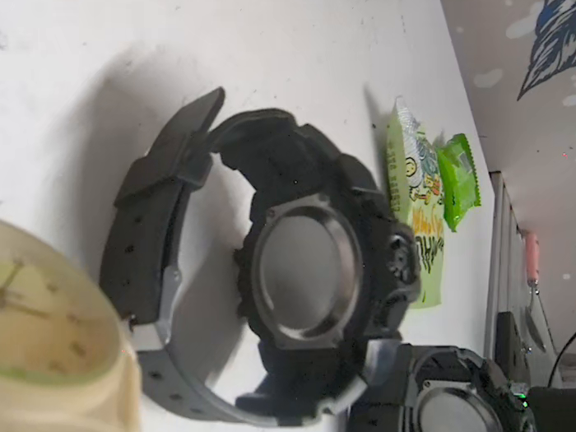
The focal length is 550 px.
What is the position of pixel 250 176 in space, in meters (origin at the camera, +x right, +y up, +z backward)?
(-0.012, 0.010, -0.159)

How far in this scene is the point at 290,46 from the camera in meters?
0.238

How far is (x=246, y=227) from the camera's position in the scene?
7.36 inches

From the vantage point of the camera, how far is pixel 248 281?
0.167 metres

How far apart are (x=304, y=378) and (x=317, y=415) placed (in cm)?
1.4

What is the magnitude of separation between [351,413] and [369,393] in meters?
0.011

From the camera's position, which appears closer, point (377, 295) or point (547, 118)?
point (377, 295)

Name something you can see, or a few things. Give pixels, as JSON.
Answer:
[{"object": "watch", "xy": [0, 294]}]

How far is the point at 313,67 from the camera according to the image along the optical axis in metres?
0.259

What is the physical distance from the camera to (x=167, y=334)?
0.357ft

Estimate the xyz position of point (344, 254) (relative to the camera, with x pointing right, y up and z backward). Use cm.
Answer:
(1.2, -0.9, -14.7)

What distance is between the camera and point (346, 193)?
0.492 feet

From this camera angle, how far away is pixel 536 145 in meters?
0.698

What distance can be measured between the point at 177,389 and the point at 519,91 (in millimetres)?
628

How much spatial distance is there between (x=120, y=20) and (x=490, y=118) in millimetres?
613

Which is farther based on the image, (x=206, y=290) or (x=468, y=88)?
(x=468, y=88)

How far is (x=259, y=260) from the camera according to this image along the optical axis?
0.165 m

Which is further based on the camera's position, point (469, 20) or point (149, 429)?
point (469, 20)
